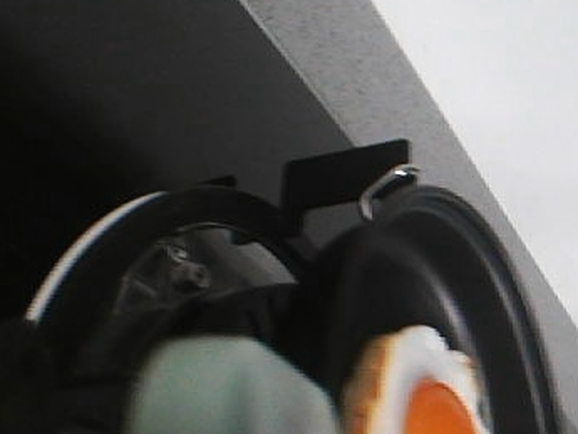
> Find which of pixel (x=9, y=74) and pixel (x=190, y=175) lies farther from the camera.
pixel (x=190, y=175)
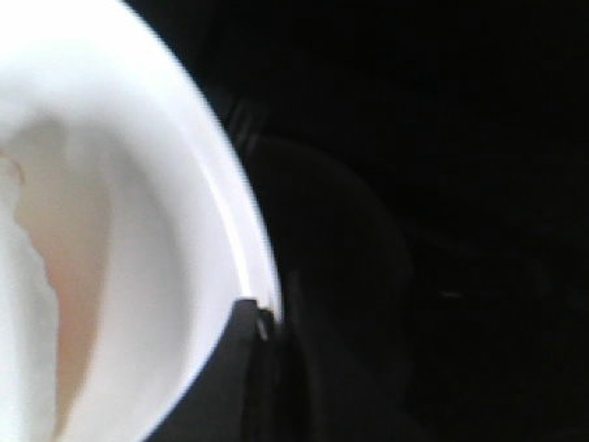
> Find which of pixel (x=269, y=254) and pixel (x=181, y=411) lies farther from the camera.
pixel (x=269, y=254)
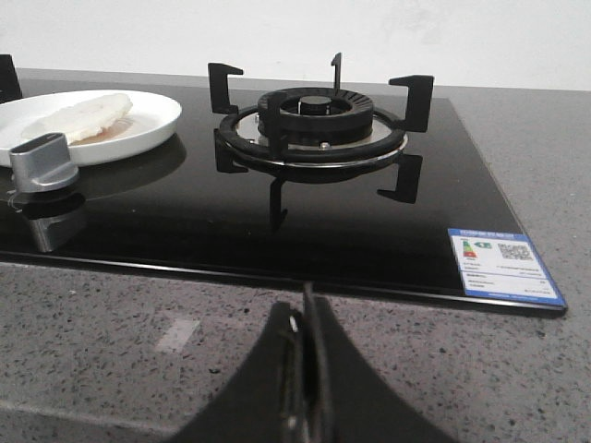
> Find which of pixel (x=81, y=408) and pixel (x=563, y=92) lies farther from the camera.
pixel (x=563, y=92)
